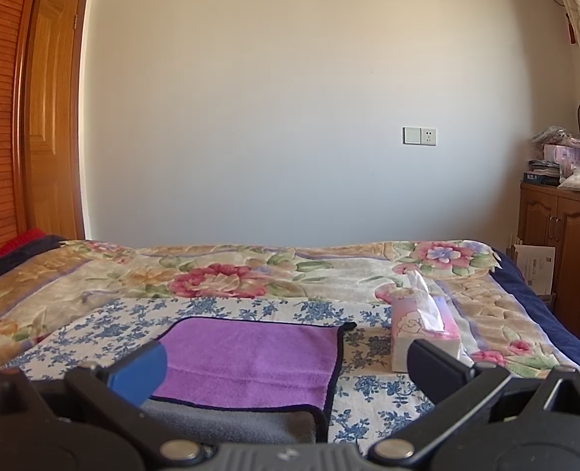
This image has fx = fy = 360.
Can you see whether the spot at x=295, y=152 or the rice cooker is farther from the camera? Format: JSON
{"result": null}
